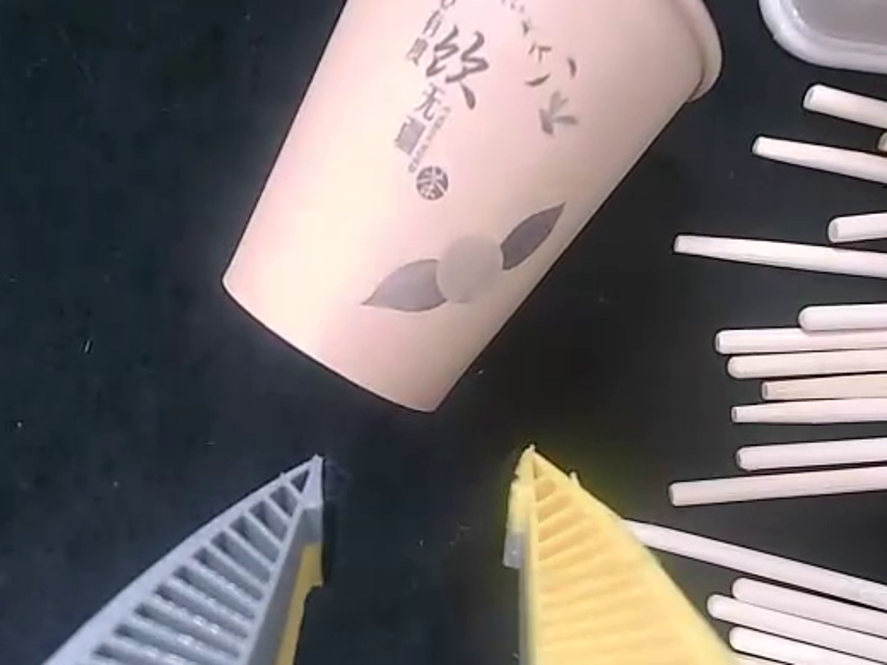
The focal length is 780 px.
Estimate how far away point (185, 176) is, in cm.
19.9
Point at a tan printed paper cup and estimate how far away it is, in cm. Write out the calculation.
Position in the image: (464, 173)
Opposite edges: (334, 31), (574, 236)
Apparent size = sqrt((574 - 334)^2 + (236 - 31)^2) = 316 px
Physical size ≈ 5.9 cm
Depth = focal length * physical size / apparent size = 780 * 5.9 / 316 = 14.6 cm
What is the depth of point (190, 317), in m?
0.198
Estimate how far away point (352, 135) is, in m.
0.136
